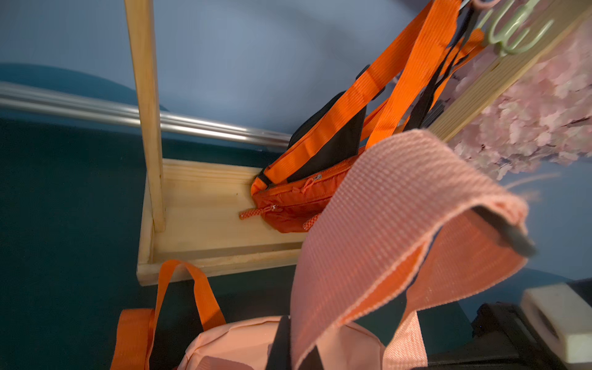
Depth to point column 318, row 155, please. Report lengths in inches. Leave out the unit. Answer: 16.3
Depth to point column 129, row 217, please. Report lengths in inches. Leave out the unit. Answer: 15.4
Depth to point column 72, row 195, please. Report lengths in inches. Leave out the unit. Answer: 14.6
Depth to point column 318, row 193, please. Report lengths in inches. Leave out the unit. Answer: 16.7
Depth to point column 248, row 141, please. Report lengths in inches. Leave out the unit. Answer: 23.1
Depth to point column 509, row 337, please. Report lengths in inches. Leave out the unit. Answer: 7.1
